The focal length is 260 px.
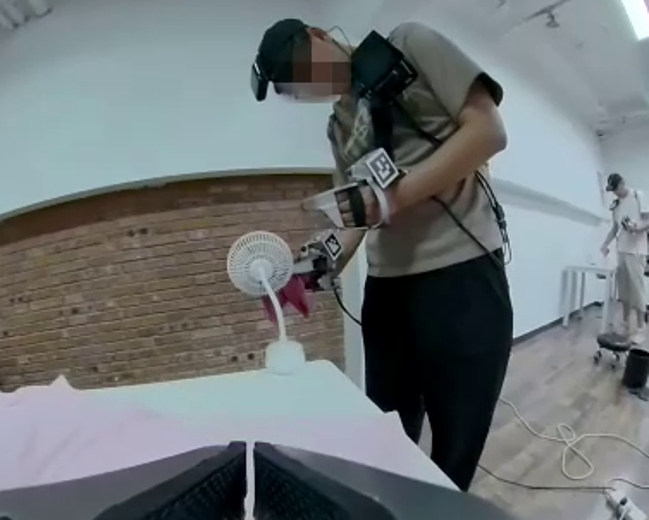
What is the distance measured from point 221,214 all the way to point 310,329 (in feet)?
2.73

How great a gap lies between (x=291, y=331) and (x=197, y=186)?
3.162 feet

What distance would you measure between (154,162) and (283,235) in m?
0.77

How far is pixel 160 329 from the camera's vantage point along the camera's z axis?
1143mm

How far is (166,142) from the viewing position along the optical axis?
43.31 inches

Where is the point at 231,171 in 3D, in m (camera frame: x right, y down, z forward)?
(-0.438, -0.457, 1.243)

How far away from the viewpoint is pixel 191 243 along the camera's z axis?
1.24 meters

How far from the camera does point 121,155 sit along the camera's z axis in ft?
3.29

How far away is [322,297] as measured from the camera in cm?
155.2

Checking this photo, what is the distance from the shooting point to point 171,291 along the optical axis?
1.18m

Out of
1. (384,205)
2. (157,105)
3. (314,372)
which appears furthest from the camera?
(157,105)

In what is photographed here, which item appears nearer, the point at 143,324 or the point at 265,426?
the point at 265,426

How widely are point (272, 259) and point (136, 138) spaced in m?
1.09

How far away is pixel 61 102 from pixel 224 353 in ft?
5.46

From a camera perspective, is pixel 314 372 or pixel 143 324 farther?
pixel 143 324

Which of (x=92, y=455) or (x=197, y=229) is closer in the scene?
(x=92, y=455)

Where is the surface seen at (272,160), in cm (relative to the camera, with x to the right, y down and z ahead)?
(-24.3, -51.2, 132.1)

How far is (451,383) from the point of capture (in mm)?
594

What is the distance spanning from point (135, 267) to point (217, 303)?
0.49m

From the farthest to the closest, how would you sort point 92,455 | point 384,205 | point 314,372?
point 384,205
point 314,372
point 92,455

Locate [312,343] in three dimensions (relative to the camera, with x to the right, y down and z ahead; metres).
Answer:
(-0.059, 0.495, 1.518)

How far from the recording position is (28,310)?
0.80 meters

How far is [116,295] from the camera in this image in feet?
3.44
